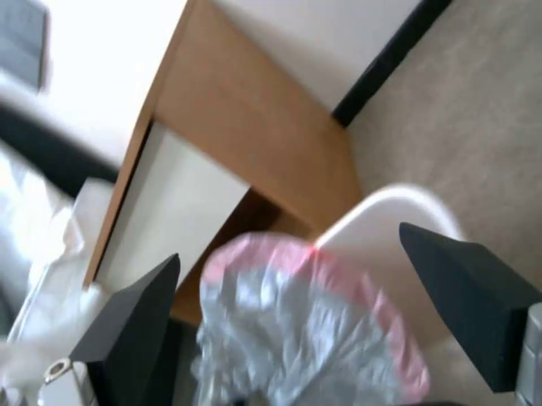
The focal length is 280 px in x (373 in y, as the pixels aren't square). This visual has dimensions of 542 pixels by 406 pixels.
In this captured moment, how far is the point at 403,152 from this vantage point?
54.8 centimetres

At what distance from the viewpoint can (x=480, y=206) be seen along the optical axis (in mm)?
405

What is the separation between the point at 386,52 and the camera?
61.0cm

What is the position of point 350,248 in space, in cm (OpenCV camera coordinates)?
(6.7, 2.8, 23.3)

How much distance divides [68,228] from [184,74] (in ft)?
1.473

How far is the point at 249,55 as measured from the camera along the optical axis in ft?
1.805

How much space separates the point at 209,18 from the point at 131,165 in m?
0.284

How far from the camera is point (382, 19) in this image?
1.884 feet

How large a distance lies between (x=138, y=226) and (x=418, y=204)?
1.353ft

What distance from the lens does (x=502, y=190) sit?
0.386m

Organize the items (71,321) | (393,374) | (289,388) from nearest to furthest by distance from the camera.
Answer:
(393,374), (289,388), (71,321)

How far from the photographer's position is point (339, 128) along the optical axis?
2.277 feet

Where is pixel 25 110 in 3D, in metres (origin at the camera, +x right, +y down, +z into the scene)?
(-0.630, -0.181, 0.695)

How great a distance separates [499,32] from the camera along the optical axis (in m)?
0.459

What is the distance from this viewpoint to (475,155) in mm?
432

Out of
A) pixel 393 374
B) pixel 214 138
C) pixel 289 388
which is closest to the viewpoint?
pixel 393 374

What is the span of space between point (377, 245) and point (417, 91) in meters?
0.445

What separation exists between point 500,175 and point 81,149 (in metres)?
0.939

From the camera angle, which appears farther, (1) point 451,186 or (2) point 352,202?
(2) point 352,202

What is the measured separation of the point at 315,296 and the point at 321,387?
0.221ft

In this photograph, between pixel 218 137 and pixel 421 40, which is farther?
pixel 421 40

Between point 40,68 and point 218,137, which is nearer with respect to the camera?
point 218,137

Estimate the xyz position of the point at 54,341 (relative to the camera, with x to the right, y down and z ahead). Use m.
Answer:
(-0.424, 0.202, 0.529)
